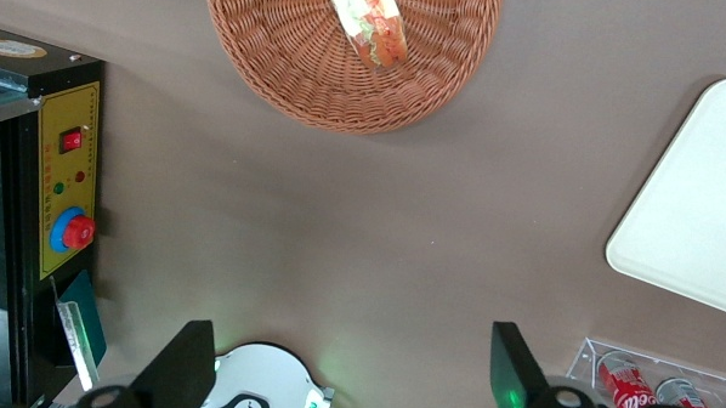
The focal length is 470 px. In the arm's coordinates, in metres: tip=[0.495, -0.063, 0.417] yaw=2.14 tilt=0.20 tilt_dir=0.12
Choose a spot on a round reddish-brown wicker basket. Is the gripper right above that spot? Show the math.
Round reddish-brown wicker basket: pixel (267, 74)
Going straight down, the gripper lands at: (408, 110)
Offset right in the picture ≈ -0.154 m
Offset up in the picture ≈ 0.037 m
Picture right, in the arm's axes = (cos(yaw), sin(yaw)) = (cos(2.14), sin(2.14)) = (-0.539, 0.842)
Picture up, in the arm's axes = (-sin(yaw), cos(yaw)) = (-0.842, -0.539)
Move = offset right * picture right + offset up * picture up = -0.154 * (-0.539, 0.842) + 0.037 * (-0.842, -0.539) = (0.052, -0.150) m
New position = tip + move = (0.495, -0.063) + (0.052, -0.150) = (0.547, -0.213) m
Length of the move = sqrt(0.052^2 + (-0.150)^2) = 0.159 m
Lined up (within 0.02 m)? 0.159 >= 0.02, so no
